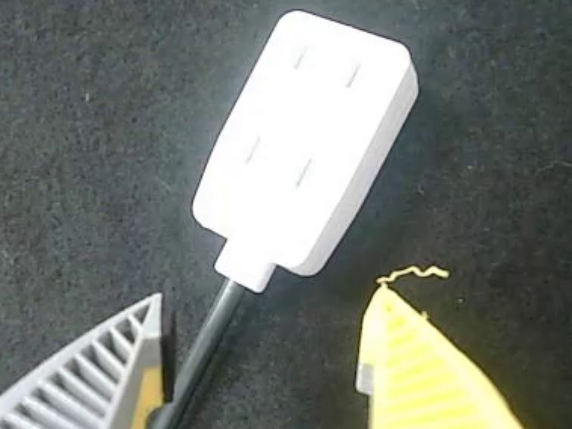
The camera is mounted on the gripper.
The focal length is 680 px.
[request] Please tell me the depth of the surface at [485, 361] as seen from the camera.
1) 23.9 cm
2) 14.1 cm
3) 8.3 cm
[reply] 2
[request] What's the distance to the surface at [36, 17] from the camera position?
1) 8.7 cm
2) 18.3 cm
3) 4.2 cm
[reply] 2
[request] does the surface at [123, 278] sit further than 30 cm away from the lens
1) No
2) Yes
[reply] 1
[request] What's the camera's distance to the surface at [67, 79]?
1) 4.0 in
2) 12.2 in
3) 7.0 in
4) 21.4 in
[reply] 3
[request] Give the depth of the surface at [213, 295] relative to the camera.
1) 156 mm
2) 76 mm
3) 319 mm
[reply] 1
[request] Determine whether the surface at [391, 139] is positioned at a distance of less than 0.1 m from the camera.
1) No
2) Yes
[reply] 1
